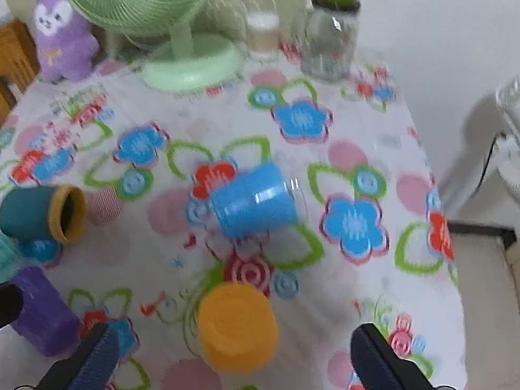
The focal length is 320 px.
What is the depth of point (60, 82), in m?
0.521
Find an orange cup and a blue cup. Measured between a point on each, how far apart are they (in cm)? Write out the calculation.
Orange cup: pixel (236, 327), depth ≈ 21.9 cm
Blue cup: pixel (255, 206), depth ≈ 29.8 cm
Difference in the image plane ≈ 9.3 cm
Depth difference = 29.8 - 21.9 = 7.9 cm
Straight-line distance = √(difference in the image plane² + depth difference²) = √(9.3² + 7.9²) = 12.2 cm
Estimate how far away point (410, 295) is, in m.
0.301
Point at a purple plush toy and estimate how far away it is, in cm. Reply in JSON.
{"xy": [62, 35], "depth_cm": 43.0}
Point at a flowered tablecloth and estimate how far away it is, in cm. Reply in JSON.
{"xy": [347, 175], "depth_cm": 37.5}
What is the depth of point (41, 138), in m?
0.444
